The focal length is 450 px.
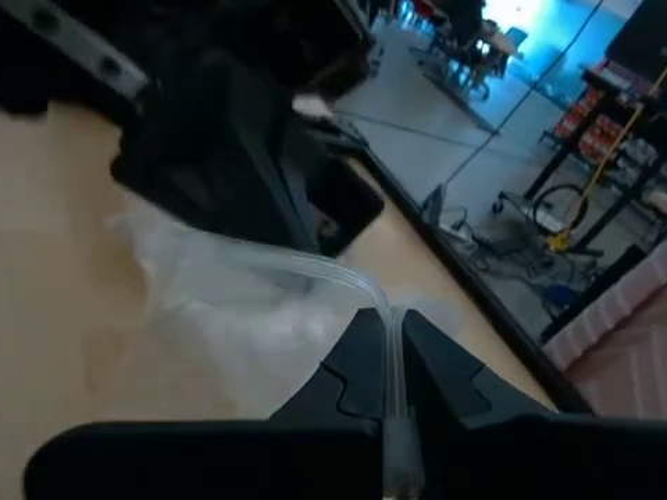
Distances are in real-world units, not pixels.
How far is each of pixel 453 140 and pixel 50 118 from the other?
11.976 feet

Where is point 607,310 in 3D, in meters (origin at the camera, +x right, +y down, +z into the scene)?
(0.569, 0.125, 0.922)

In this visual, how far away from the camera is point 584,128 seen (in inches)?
104.83

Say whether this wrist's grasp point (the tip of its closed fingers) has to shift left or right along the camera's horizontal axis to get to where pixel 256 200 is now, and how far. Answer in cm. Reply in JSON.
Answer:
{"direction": "left", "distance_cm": 3.7}

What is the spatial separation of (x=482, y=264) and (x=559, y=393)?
1893 mm

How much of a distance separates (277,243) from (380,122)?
3.253 meters

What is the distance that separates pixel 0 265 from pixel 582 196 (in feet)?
8.398

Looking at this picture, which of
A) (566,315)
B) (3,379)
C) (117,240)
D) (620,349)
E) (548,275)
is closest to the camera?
(3,379)

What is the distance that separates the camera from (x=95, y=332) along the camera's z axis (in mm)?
275

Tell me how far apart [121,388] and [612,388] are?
0.978 m

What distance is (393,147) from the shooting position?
2.983 m

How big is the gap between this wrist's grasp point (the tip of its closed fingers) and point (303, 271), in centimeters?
3.9

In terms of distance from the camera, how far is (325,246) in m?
0.248

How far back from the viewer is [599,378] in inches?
36.71

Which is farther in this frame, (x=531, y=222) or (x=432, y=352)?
(x=531, y=222)

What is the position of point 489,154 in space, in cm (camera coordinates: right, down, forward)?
(135.5, -82.4, 389.6)

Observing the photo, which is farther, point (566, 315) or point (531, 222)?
point (531, 222)

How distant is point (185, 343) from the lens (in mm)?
297

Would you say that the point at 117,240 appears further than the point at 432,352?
Yes

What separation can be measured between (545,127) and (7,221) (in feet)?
18.441

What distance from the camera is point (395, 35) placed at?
215.10 inches

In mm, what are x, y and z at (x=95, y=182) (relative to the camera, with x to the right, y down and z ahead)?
(-198, -56, 377)

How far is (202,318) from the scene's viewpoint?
1.039 ft

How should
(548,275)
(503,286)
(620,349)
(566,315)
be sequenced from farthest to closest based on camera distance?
(548,275), (503,286), (566,315), (620,349)

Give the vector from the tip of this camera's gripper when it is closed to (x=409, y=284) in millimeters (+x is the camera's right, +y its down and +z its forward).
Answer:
(68, 17, 368)

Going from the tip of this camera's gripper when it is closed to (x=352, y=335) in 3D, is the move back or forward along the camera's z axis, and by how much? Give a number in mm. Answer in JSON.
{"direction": "back", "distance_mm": 21}

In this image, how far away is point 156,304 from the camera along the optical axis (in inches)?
12.26
